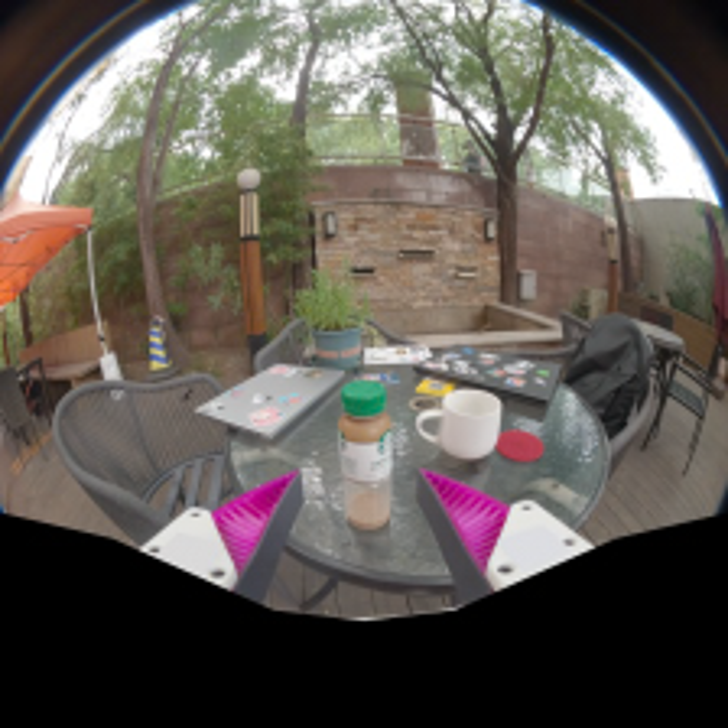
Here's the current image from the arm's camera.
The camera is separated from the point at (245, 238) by 219 cm.
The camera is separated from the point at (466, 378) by 64 cm.
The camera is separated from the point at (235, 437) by 48 cm.
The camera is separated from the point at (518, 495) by 31 cm.
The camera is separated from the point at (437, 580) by 21 cm.
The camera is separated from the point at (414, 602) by 68 cm.
